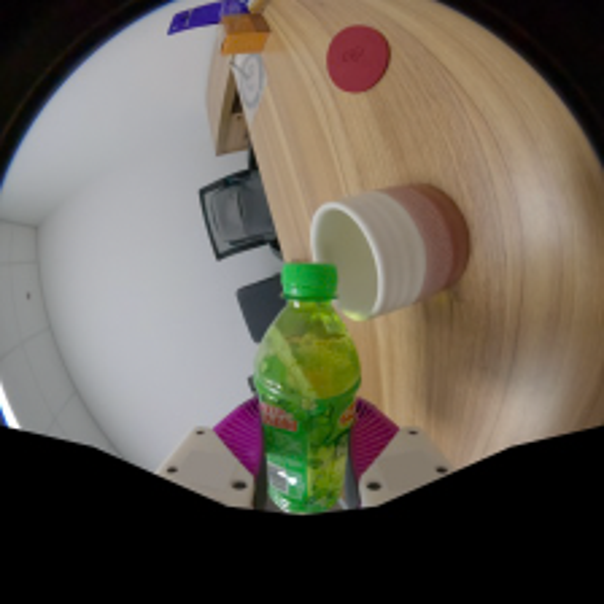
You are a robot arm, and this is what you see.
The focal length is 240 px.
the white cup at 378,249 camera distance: 103mm
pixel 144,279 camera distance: 1300mm
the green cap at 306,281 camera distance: 104mm
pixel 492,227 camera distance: 102mm
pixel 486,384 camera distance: 134mm
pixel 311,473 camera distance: 99mm
